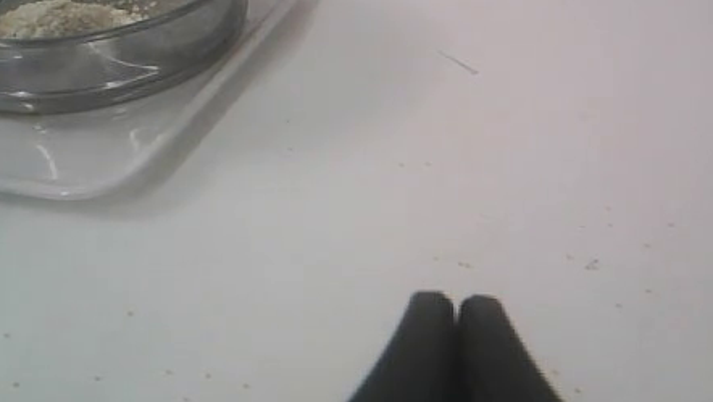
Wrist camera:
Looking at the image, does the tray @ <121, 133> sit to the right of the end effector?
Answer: No.
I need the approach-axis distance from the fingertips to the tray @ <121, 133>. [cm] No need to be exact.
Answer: 31
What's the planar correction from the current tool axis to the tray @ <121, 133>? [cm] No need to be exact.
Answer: 18 left, 7 down
